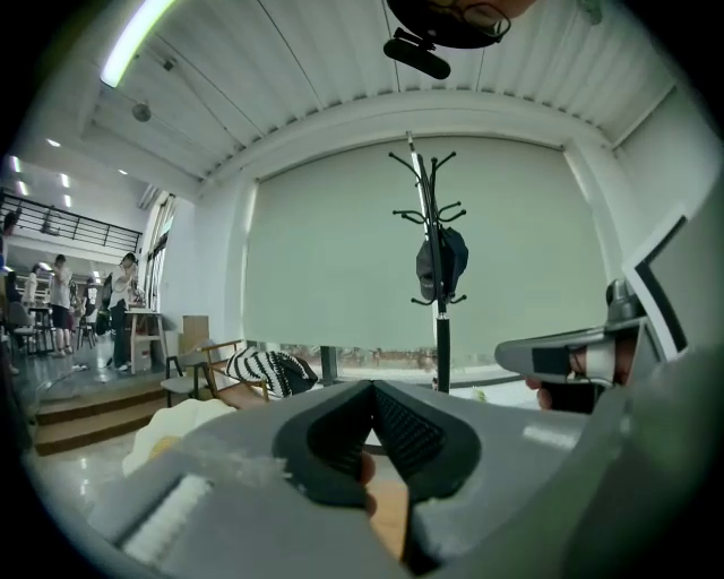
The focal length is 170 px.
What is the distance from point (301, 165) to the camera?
1.456m

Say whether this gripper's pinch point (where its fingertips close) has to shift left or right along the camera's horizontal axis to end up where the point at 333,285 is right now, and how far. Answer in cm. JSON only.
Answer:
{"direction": "left", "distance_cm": 27.5}

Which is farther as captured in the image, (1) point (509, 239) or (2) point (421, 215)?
(1) point (509, 239)

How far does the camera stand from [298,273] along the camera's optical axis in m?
1.354

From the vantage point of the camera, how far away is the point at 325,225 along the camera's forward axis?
1.326 meters

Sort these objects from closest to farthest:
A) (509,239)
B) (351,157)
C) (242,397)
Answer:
(242,397), (509,239), (351,157)

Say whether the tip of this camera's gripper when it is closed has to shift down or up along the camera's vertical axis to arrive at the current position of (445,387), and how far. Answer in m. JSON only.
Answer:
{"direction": "down", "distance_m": 0.313}

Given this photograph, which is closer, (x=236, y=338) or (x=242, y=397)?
(x=242, y=397)

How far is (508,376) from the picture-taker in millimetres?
1006

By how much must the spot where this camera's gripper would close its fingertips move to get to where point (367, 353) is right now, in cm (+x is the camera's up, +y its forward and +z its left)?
(-43.9, 120.5, 2.0)

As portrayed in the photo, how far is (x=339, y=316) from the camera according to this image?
1.242 metres

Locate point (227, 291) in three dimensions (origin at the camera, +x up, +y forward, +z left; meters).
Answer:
(0.006, 1.353, 1.333)

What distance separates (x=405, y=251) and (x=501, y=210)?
819 mm

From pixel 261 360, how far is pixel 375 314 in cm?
75.7

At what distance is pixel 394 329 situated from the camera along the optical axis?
114.6cm

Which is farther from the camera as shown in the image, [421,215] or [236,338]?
[236,338]

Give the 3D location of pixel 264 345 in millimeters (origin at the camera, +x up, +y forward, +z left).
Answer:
(-567, 1593, 1099)

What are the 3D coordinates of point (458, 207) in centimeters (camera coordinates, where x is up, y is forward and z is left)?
(62.1, 109.7, -66.1)

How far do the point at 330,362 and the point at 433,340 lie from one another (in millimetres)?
802

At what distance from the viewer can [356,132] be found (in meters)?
1.190

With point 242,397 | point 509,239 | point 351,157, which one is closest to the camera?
point 242,397

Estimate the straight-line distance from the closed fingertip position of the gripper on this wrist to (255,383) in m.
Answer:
0.915

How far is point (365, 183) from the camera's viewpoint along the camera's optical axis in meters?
1.271

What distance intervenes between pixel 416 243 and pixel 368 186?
0.640m

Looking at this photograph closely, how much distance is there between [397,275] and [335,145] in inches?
53.64

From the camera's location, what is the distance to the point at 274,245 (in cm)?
144.1

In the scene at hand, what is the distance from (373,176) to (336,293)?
3.301ft
